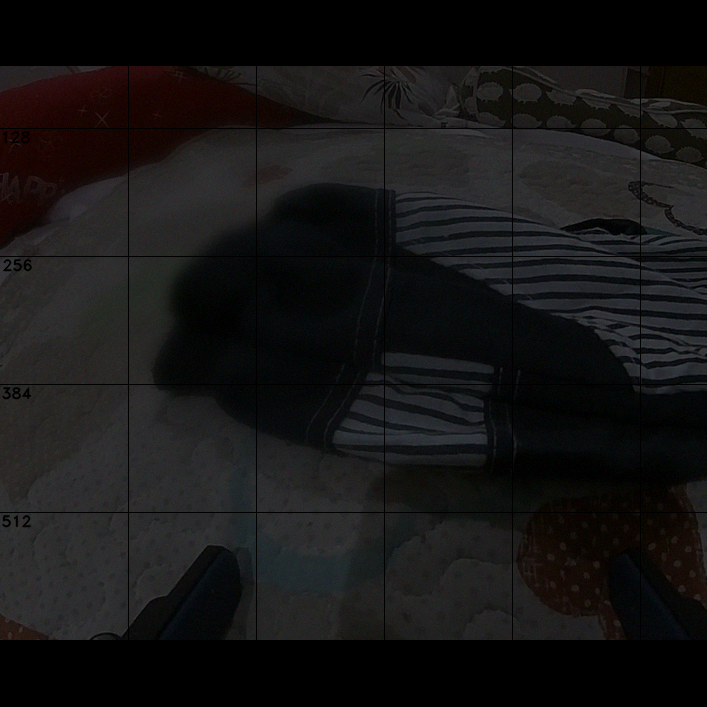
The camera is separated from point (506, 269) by 5 in.
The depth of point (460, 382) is 5 in.
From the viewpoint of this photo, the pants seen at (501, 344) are 5 in away.
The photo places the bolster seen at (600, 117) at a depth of 18 in.
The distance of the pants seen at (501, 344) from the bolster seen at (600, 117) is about 22 in.
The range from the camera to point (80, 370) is 7 in.
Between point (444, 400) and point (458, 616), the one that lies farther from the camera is point (444, 400).
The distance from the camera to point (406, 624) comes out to 3 in.
